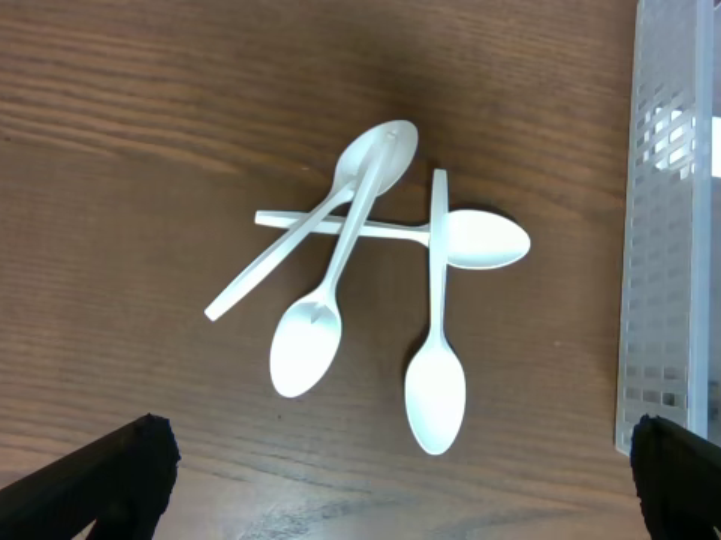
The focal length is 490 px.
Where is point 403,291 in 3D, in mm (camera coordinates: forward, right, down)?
(301, 27, 13)

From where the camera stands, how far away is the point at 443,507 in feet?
0.924

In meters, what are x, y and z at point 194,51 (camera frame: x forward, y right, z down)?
(0.323, -0.107, -0.142)

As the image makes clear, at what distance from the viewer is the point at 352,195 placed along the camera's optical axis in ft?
0.985

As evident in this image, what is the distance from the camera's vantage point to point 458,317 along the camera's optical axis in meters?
0.300

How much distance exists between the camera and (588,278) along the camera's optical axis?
306 mm

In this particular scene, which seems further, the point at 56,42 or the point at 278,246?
the point at 56,42

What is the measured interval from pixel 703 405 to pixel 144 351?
0.294 metres

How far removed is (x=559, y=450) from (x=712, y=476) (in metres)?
0.246

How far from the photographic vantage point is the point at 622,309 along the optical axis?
302 mm

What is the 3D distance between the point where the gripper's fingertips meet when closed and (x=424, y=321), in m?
0.207

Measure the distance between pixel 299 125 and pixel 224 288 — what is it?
0.374ft

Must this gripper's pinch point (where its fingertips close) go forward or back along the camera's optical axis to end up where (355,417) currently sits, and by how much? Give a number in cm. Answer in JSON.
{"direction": "forward", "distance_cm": 19.4}

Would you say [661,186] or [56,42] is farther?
[56,42]

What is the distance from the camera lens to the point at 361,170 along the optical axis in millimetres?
302

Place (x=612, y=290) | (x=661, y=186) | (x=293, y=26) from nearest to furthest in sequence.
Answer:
1. (x=661, y=186)
2. (x=612, y=290)
3. (x=293, y=26)

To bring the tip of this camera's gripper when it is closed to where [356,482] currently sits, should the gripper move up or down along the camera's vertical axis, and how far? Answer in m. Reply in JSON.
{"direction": "down", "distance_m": 0.089}

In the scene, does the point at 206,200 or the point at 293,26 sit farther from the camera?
the point at 293,26

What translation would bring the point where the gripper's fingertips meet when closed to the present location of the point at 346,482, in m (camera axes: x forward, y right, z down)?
(0.188, -0.014, 0.089)

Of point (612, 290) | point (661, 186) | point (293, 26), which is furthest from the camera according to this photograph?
point (293, 26)

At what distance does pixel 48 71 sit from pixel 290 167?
0.163 meters

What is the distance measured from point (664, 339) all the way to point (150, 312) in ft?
0.950

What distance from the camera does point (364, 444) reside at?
286 millimetres

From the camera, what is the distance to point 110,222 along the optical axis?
0.996 feet

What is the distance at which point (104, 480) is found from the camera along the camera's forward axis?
77 millimetres

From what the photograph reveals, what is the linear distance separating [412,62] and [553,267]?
6.55 inches

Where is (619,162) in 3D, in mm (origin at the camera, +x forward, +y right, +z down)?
(320, 177, -74)
